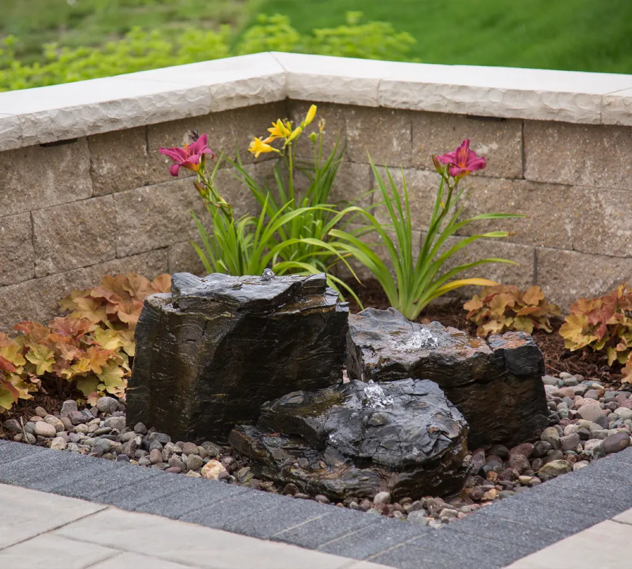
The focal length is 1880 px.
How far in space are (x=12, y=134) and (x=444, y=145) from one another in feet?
8.13

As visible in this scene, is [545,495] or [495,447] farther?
[495,447]

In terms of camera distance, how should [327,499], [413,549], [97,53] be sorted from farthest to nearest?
[97,53]
[327,499]
[413,549]

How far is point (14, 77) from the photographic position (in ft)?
52.7

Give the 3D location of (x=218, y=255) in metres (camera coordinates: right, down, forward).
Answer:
(-0.50, -0.15, 9.63)

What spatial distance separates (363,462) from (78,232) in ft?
10.6

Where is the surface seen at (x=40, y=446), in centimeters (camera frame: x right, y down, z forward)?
(-99, 58, 675)

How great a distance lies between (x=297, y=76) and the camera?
10.0 meters

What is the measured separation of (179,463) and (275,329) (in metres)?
0.57

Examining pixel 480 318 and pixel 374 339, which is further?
pixel 480 318

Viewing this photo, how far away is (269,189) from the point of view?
1047 cm

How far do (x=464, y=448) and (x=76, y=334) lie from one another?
245 centimetres

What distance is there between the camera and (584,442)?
22.3 ft

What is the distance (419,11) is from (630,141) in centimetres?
1253

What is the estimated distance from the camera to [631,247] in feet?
28.5

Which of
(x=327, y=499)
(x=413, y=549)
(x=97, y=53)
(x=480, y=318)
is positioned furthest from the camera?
(x=97, y=53)

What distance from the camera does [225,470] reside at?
6.29 m

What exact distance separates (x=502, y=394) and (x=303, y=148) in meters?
3.94

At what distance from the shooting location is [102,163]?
8.87m

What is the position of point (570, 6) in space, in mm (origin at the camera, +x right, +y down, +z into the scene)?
(2565, -2807, 18917)

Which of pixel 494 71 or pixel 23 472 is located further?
pixel 494 71

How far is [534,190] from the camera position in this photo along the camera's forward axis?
9079 millimetres

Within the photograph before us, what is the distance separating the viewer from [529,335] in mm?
6813
